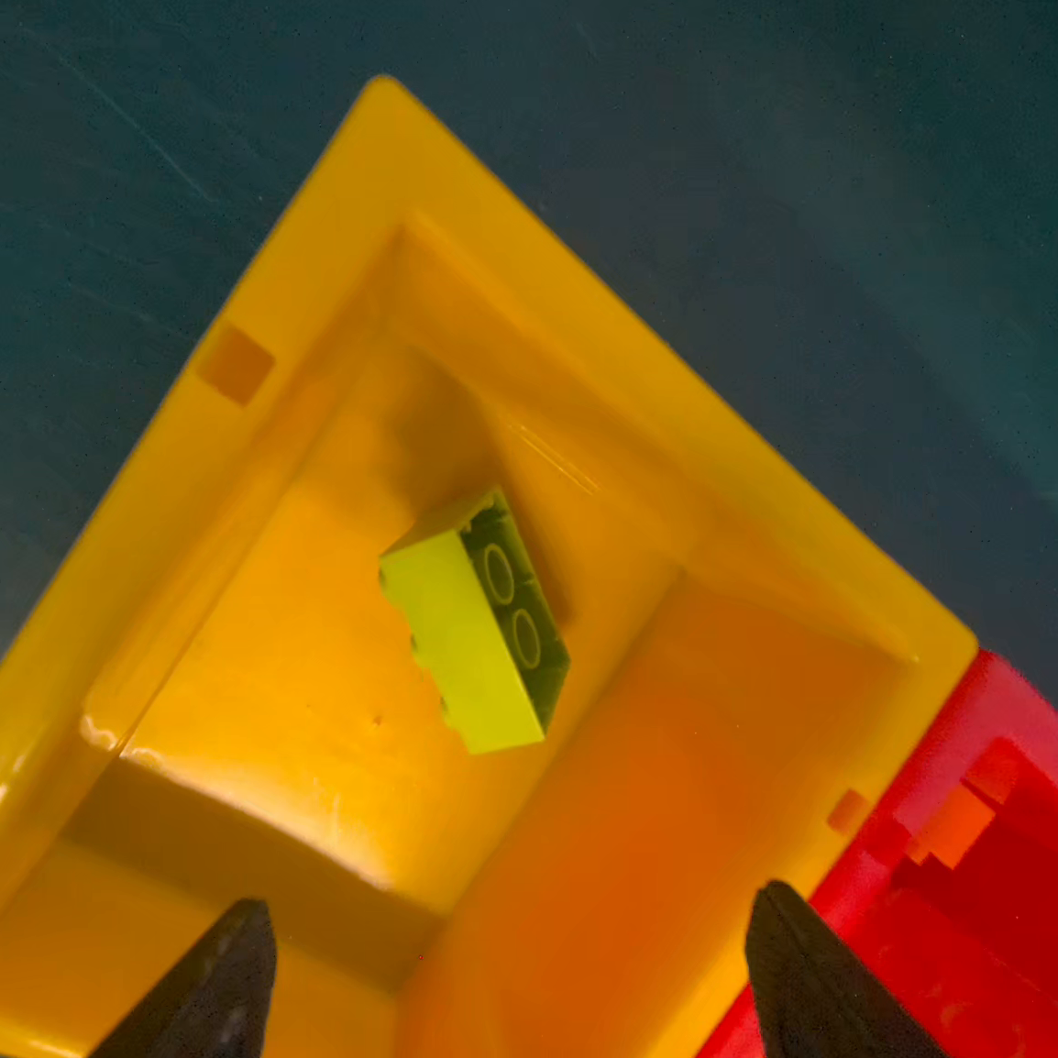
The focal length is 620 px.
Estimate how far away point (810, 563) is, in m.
0.10
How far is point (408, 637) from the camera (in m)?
0.16
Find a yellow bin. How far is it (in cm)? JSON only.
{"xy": [209, 748], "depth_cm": 15.8}
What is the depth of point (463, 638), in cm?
12.9
